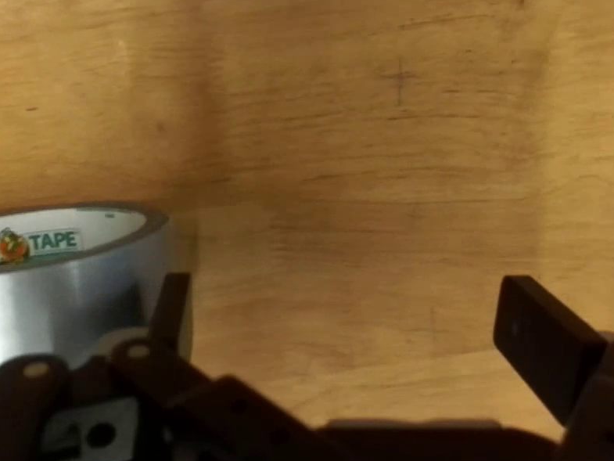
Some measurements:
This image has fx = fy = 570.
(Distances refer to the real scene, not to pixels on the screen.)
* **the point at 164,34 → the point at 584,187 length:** 6.9 inches
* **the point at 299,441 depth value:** 3.3 inches
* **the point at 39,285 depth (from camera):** 5.3 inches
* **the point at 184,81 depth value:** 8.2 inches
